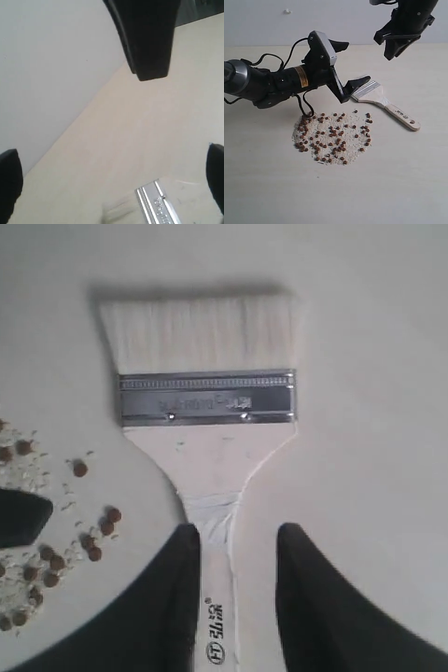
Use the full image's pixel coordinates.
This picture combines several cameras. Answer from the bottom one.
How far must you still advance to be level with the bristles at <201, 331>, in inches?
roughly 6.2 in
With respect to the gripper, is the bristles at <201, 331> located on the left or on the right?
left
